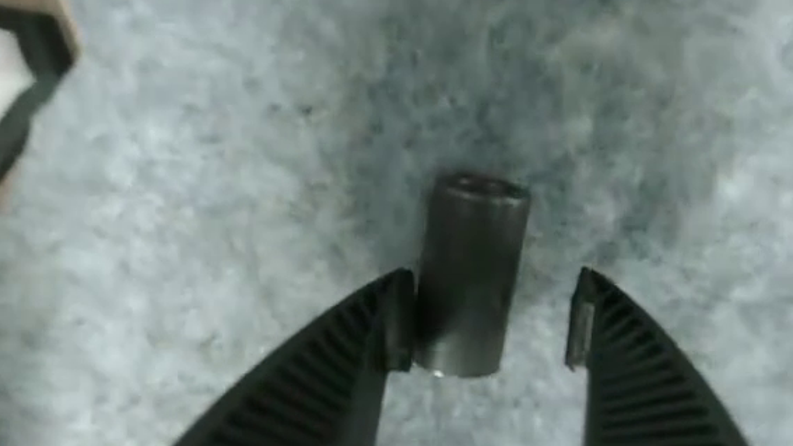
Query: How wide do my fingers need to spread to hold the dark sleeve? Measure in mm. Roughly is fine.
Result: Approximately 17 mm.
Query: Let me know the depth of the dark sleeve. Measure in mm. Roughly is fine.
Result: Approximately 110 mm.
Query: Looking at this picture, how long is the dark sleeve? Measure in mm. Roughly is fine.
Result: Approximately 37 mm.
